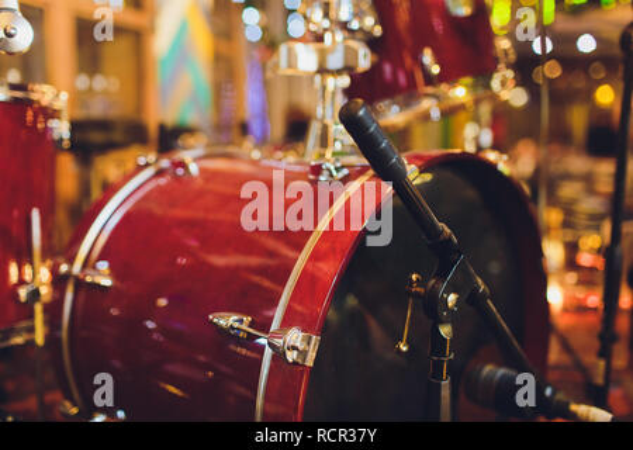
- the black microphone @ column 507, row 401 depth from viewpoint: 40.2in
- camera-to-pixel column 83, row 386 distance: 41.3in
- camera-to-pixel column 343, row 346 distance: 42.2in
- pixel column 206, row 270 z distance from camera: 36.9in
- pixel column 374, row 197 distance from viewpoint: 34.0in
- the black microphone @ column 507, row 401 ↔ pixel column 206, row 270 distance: 15.5in
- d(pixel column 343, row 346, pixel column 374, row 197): 10.9in
